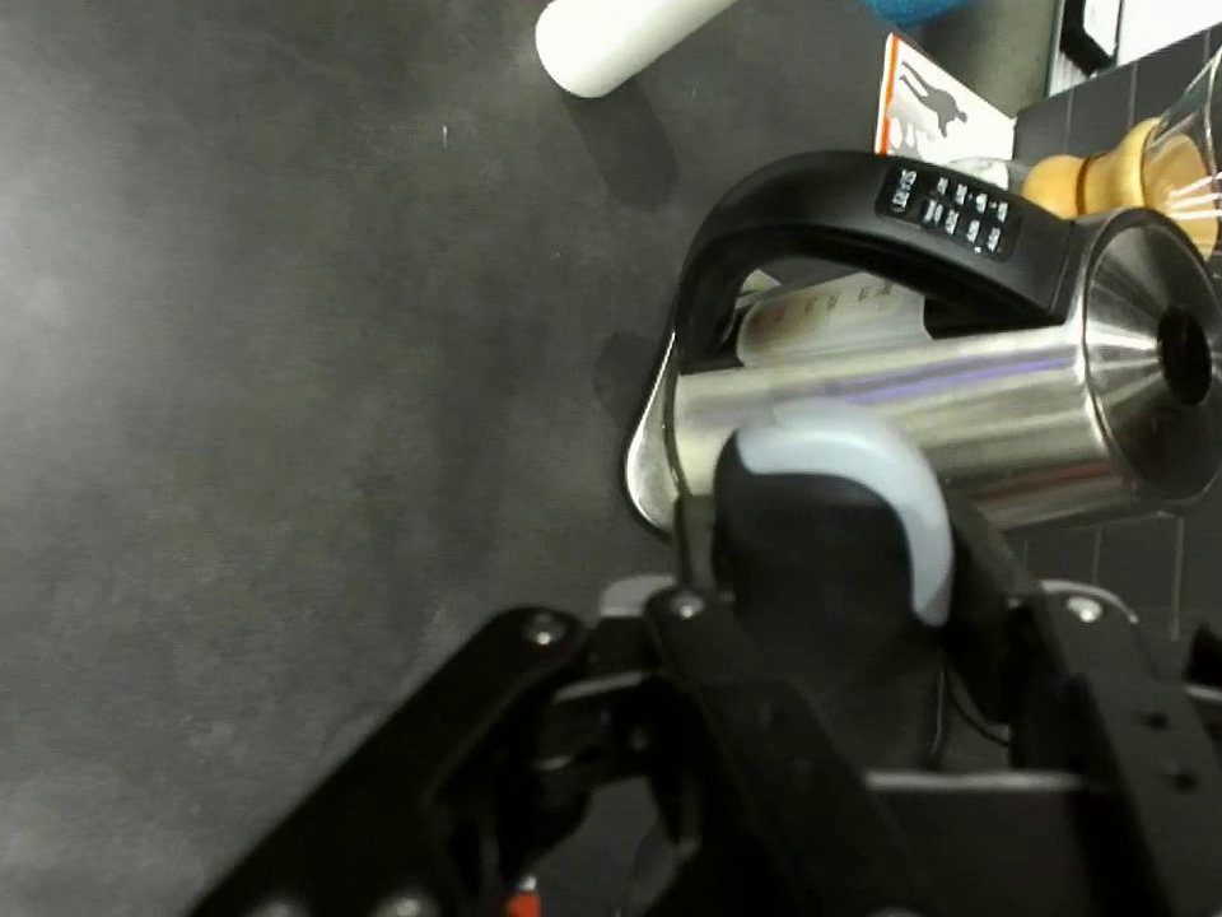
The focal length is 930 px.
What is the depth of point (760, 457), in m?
0.156
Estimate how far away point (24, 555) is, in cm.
33.7
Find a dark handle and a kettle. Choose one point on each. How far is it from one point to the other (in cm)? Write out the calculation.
Dark handle: pixel (800, 212), depth ≈ 33.5 cm
Kettle: pixel (1021, 333), depth ≈ 33.2 cm
Difference across the image ≈ 9.0 cm
Depth difference = 33.5 - 33.2 = 0.3 cm
Distance = sqrt(difference across the image^2 + depth difference^2) = sqrt(9.0^2 + 0.3^2) = 9.0 cm
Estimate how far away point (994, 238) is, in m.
0.320
